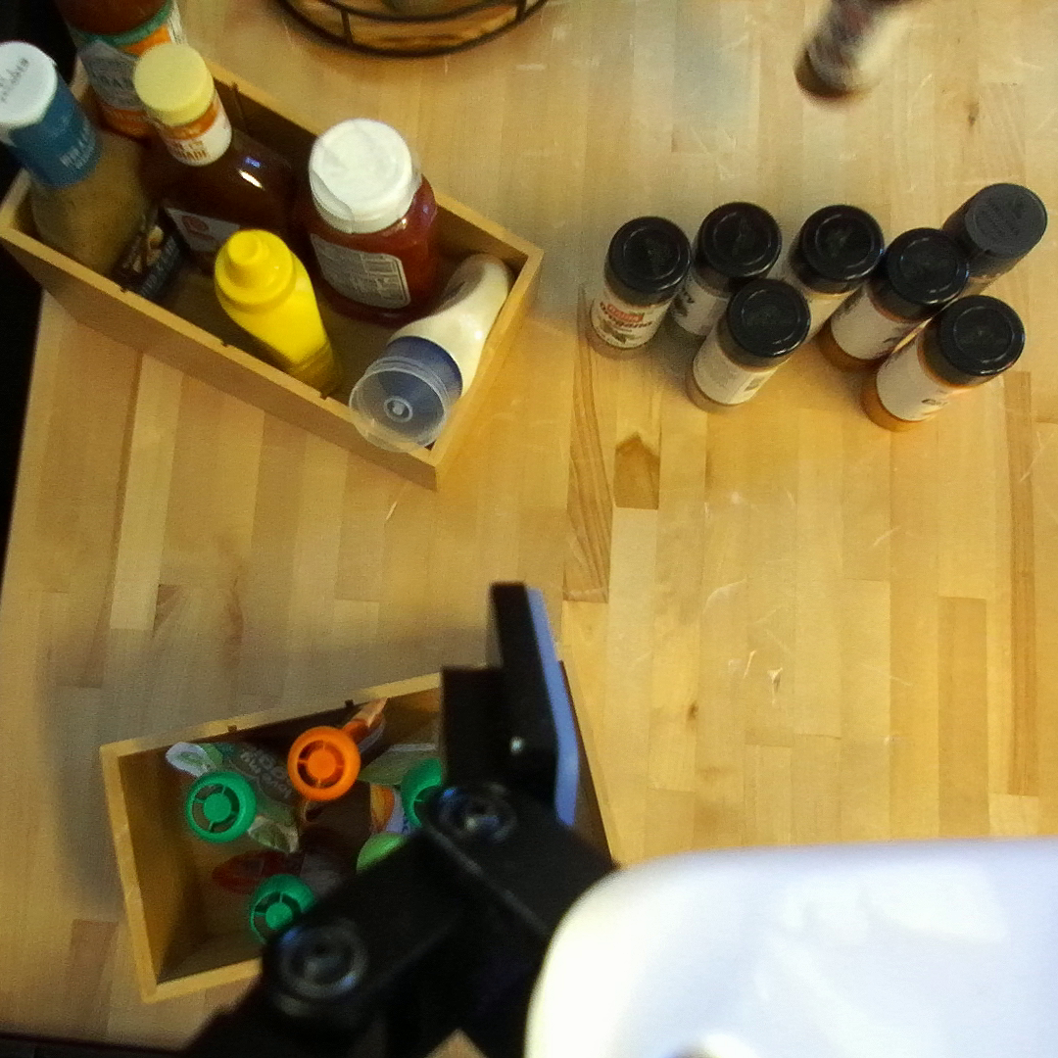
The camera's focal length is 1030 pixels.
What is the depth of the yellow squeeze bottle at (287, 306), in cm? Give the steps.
Physical span ≈ 4.0 cm
Edge pixels: (253, 335), (312, 287)
Span in the image = √((312 − 253)² + (335 − 287)²) = 76 px
Depth = focal length × physical span ÷ span in the image = 1030 × 4.0 ÷ 76 = 54.2 cm
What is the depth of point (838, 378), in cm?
64.7
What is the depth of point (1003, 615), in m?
0.62
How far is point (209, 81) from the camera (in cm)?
47.7
